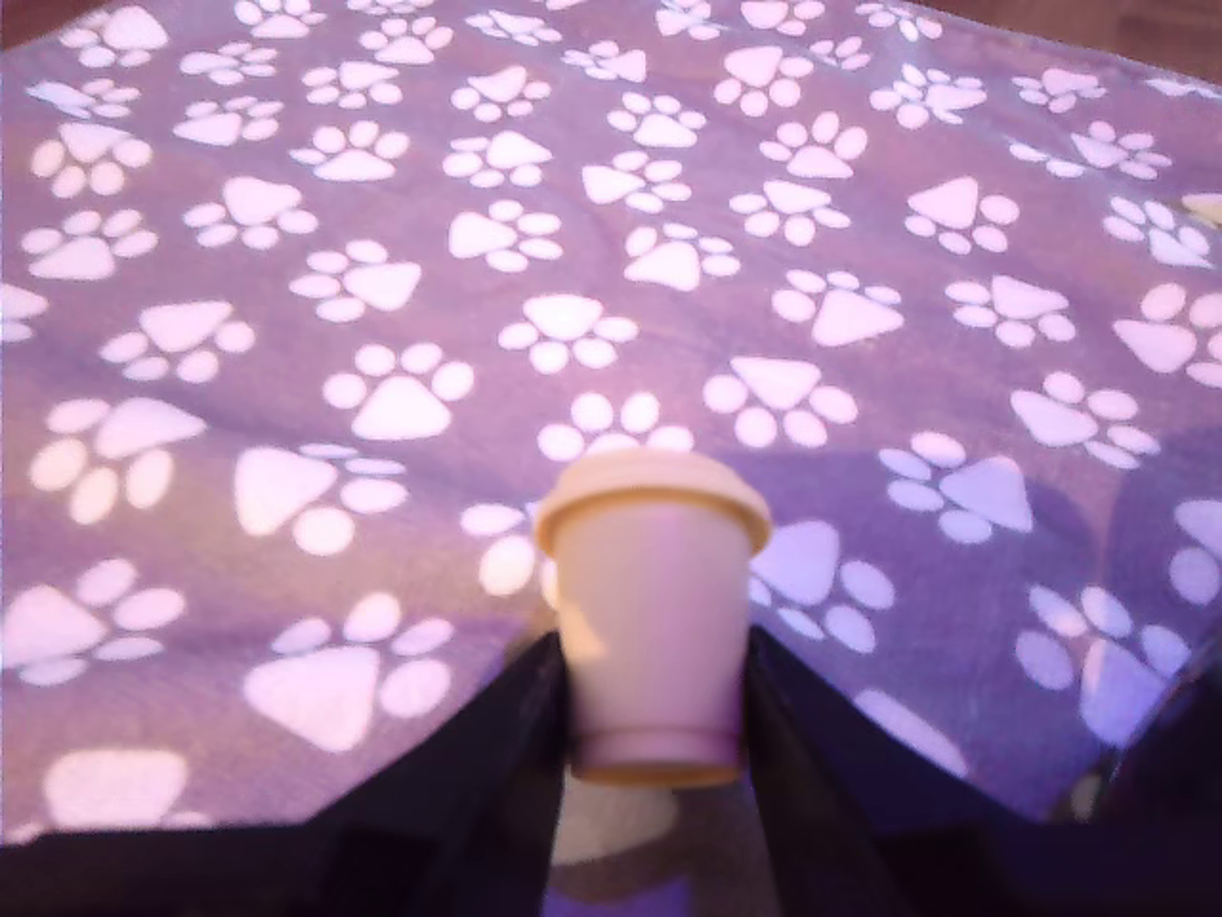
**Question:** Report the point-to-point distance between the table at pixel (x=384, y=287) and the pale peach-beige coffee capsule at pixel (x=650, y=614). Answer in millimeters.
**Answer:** 143

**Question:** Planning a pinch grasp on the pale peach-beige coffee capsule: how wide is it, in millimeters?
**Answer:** 26

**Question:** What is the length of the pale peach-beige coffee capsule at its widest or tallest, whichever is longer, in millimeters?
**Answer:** 44

